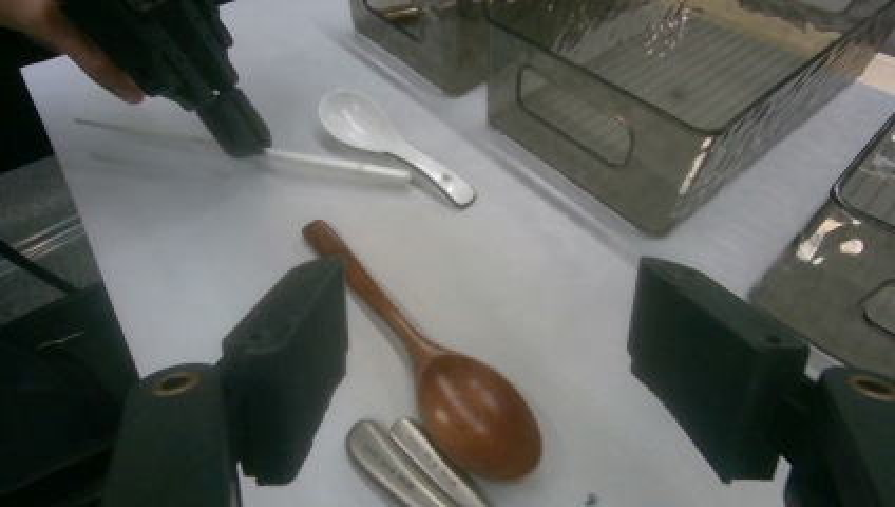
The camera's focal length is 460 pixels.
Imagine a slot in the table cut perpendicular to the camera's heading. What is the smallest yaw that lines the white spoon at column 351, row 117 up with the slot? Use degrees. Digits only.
33
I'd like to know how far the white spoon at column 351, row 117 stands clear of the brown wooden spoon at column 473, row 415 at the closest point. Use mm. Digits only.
65
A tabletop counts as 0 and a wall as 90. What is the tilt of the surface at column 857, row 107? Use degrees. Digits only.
0
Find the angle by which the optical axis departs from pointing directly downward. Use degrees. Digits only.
37
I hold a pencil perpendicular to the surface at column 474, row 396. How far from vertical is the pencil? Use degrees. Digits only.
9
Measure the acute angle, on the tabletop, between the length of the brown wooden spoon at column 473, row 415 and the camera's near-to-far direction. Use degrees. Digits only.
38
